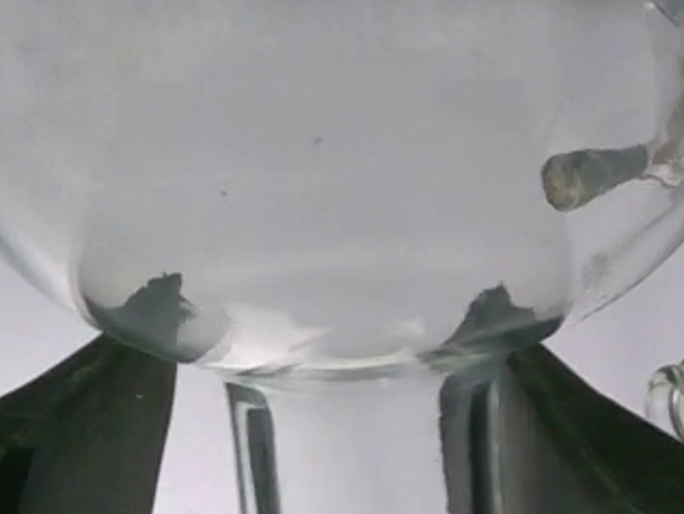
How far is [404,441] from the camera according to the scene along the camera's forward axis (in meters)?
0.113

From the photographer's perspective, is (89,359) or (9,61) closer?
(9,61)

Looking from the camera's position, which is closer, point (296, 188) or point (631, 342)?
point (296, 188)

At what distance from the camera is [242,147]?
0.256 feet

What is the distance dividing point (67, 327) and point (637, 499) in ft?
1.499

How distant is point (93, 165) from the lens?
0.081 metres

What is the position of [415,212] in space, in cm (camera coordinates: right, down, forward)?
(0.6, -0.4, 8.0)

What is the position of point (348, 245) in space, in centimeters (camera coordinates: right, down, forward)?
(0.1, -0.1, 8.2)

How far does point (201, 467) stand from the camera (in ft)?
1.720

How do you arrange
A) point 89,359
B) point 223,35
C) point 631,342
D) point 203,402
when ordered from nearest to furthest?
point 223,35
point 89,359
point 203,402
point 631,342

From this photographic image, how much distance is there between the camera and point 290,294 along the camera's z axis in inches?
3.32

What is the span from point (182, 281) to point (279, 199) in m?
0.013

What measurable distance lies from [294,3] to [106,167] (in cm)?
2.2

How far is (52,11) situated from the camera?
0.076 meters

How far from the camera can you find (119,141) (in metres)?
0.080

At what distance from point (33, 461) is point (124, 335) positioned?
16 millimetres

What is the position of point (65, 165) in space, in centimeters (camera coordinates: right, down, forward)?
(-2.4, -0.8, 8.2)

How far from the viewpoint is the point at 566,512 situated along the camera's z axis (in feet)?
0.226

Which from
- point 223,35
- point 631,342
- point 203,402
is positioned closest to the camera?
point 223,35

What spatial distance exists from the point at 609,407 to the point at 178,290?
0.045 metres

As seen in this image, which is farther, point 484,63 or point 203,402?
point 203,402

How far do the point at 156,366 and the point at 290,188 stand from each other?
0.050 metres

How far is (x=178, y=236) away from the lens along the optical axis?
0.083 m
